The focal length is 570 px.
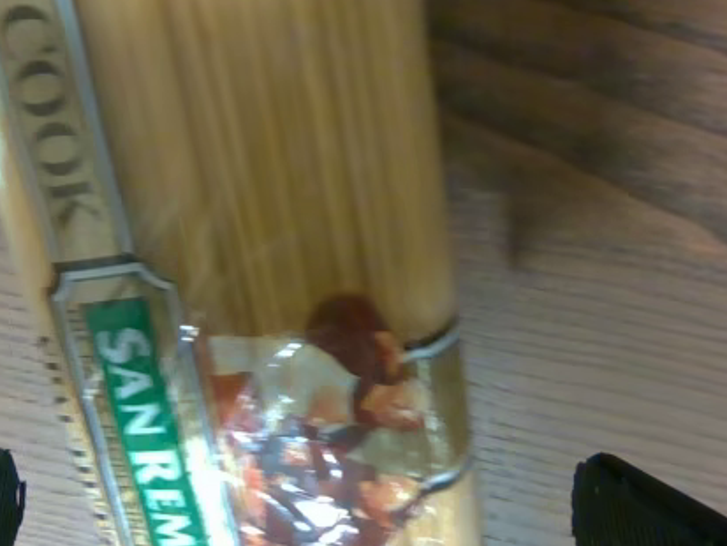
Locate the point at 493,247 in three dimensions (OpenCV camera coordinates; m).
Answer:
(0.028, -0.006, 0.130)

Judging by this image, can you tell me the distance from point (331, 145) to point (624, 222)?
0.073 m

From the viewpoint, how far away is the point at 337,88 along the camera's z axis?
0.090 m

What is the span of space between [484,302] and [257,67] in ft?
0.242

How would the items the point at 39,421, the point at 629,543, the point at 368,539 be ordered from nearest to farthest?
the point at 629,543, the point at 368,539, the point at 39,421

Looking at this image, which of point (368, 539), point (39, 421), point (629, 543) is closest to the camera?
point (629, 543)

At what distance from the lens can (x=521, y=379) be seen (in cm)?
13.9

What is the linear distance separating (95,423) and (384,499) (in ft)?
0.187

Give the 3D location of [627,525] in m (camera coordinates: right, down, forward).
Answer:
(0.036, 0.035, 0.083)

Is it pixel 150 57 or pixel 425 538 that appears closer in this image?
pixel 150 57

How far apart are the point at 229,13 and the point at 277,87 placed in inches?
0.51

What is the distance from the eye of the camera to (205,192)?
0.091 m

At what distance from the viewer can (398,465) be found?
0.352ft

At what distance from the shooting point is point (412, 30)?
9.3 centimetres

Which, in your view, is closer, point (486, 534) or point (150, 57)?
point (150, 57)

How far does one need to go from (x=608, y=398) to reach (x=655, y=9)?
0.277ft

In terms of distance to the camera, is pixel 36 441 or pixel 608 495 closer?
pixel 608 495

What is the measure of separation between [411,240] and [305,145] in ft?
0.079

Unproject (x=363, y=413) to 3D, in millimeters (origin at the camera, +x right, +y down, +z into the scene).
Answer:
(0, 25, 103)

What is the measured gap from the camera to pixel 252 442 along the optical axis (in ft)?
0.335

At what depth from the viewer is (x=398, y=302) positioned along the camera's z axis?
0.100m

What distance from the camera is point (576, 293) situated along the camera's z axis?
0.440ft

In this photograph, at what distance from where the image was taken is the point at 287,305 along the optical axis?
9.6cm
